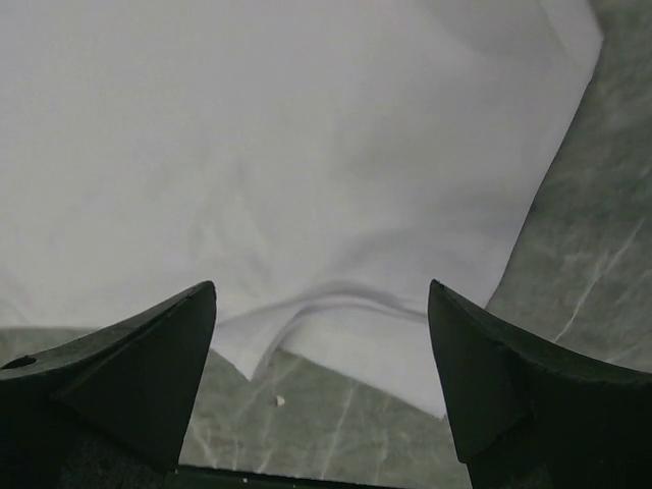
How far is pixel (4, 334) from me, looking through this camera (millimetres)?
It's about 337 mm away.

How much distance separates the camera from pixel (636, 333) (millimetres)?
It's roughly 212 mm from the lens.

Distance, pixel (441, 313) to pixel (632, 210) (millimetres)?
It comes to 136 mm.

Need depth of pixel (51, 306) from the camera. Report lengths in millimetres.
Roughly 311 mm.

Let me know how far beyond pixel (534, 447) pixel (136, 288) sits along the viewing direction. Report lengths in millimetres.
It's 215 mm farther away.

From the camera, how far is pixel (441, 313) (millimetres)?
The depth is 127 mm.

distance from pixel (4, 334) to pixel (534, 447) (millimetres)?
Looks like 415 mm.

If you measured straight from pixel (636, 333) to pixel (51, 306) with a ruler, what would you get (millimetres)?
It comes to 397 mm.

